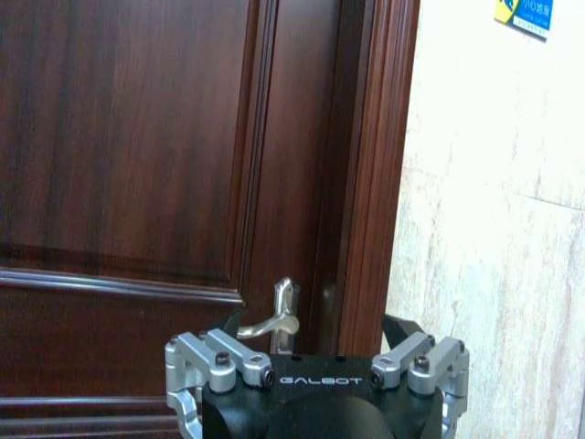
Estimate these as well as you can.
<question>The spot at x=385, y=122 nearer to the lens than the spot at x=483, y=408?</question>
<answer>Yes.</answer>
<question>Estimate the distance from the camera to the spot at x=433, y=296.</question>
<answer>Approximately 482 millimeters.</answer>
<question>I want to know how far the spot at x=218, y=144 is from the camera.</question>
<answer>Approximately 473 millimeters.</answer>
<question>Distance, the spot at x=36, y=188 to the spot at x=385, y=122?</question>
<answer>Approximately 496 millimeters.</answer>
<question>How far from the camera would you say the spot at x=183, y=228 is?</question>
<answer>Approximately 465 millimeters.</answer>
